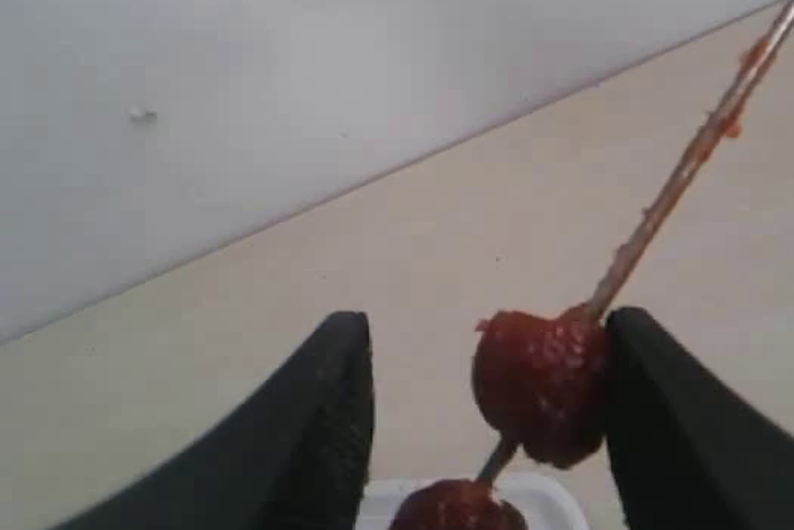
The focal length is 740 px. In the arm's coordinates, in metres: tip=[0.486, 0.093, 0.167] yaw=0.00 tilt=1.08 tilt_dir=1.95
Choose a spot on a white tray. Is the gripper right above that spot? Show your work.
White tray: at (552, 512)
Where the gripper would land: (491, 366)
Offset right in the image ≈ -0.093 m (measured parallel to the ground, though from here the point appears right of the landing spot)
Offset up in the image ≈ 0.014 m (measured parallel to the ground, though from here the point appears below the landing spot)
Image right, in the arm's axes = (cos(yaw), sin(yaw)) = (cos(0.00), sin(0.00)) = (1.000, 0.000)
Image up, in the arm's axes = (-sin(yaw), cos(yaw)) = (0.000, 1.000)
Move = offset right × image right + offset up × image up = -0.093 × (1.000, 0.000) + 0.014 × (0.000, 1.000) = (-0.093, 0.014) m
Target = tip + move = (0.486, 0.093) + (-0.093, 0.014) = (0.393, 0.107) m
Length of the move = √((-0.093)² + 0.014²) = 0.094 m
Lined up (within 0.02 m)? 0.094 ≥ 0.02, so no
